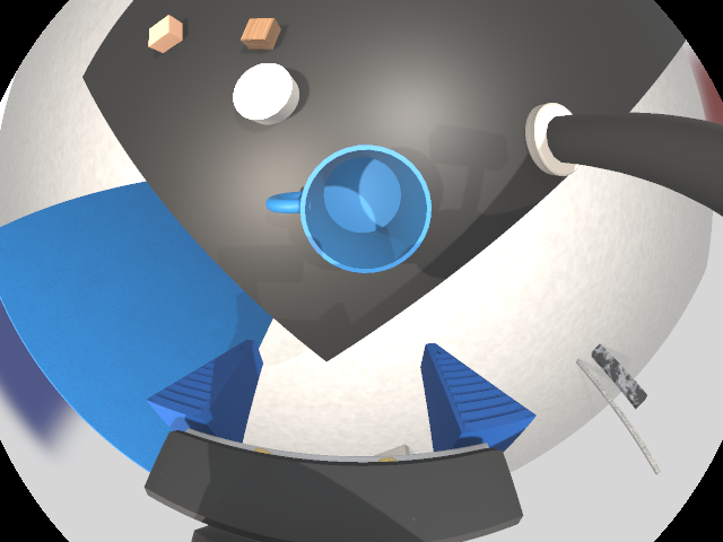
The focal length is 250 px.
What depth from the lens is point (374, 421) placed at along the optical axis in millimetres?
1462

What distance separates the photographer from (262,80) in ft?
0.536

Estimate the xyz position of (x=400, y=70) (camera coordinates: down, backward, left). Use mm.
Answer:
(-198, -187, -39)

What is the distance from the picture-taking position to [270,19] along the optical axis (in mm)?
137

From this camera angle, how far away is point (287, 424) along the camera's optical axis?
4.847 ft

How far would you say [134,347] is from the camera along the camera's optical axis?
0.336 meters

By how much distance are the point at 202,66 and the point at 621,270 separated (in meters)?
2.221

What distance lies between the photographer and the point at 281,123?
0.680 feet

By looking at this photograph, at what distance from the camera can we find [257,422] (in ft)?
4.885

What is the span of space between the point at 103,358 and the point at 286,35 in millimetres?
575

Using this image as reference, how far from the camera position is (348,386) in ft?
4.270

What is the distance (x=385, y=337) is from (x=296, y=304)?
0.935 meters

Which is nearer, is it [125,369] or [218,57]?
[218,57]

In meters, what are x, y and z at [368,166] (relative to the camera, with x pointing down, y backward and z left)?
(-0.101, -0.225, -0.007)

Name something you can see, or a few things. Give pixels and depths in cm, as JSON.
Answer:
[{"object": "mug", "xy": [362, 208], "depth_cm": 24.1}, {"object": "cap", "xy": [266, 94], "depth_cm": 16.9}, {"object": "cube", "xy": [261, 33], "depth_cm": 14.3}]

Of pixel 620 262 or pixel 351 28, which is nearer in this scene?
pixel 351 28

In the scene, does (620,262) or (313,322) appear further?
(620,262)

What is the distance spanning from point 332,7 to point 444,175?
0.226m
